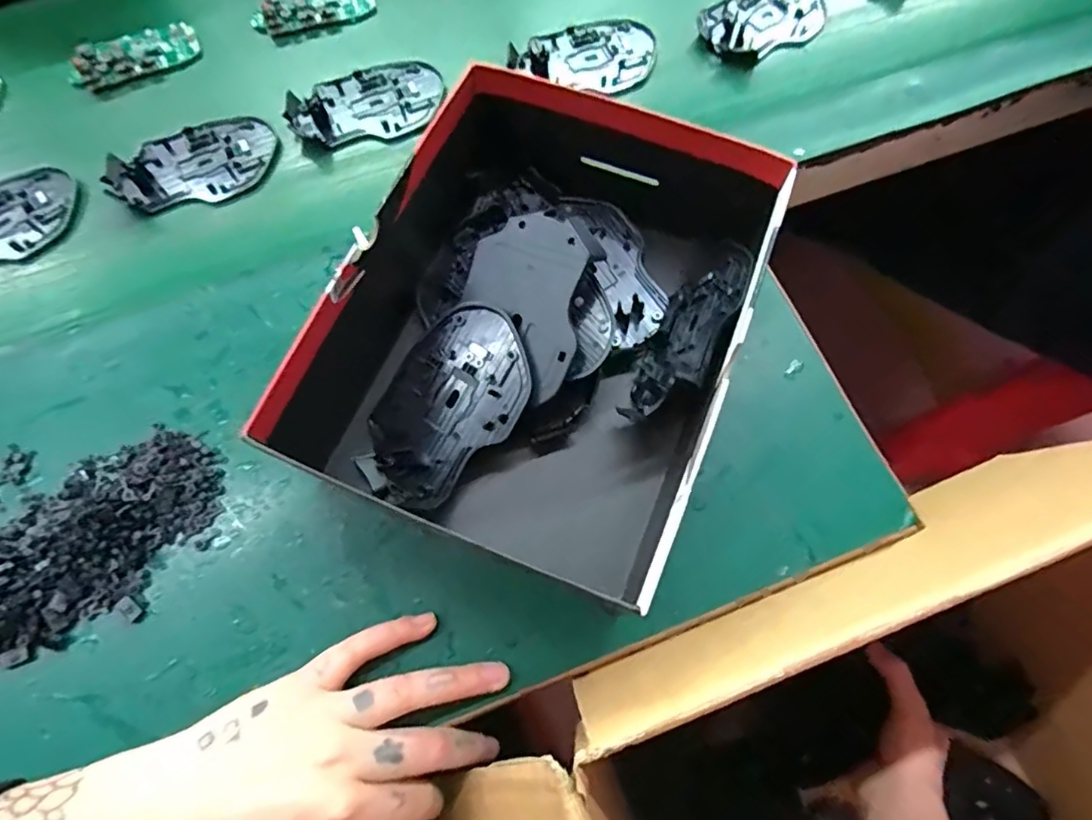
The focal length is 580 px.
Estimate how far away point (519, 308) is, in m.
0.280
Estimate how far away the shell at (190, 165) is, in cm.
41.9
